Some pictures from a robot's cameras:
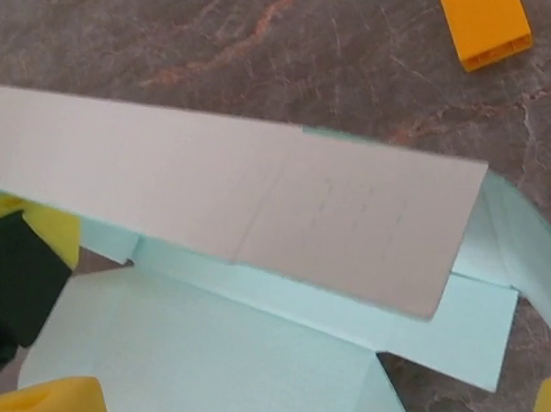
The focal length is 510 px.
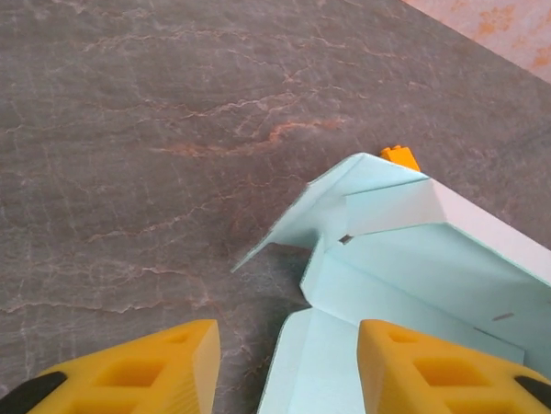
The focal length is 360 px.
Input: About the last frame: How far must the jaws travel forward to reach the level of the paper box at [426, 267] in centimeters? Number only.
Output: 13.3
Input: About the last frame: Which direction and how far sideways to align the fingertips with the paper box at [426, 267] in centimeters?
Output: right: 9.4
